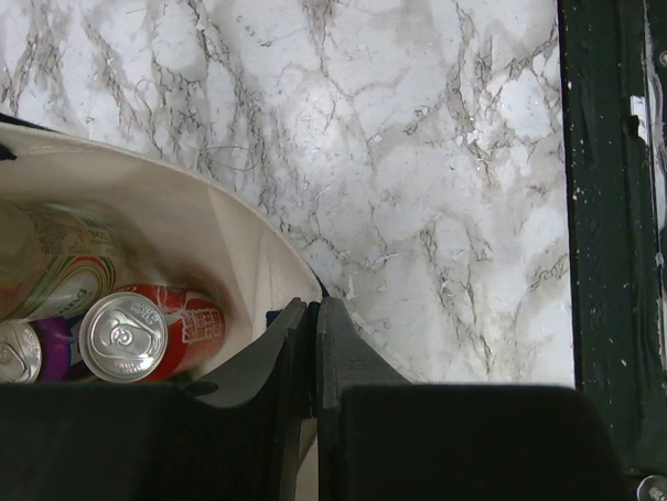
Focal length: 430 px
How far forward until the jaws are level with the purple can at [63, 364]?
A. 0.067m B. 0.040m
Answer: B
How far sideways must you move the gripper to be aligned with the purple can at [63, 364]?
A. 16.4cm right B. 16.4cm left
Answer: B
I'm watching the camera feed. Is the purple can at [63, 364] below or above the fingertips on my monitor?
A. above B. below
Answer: B
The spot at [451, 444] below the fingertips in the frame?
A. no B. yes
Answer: B
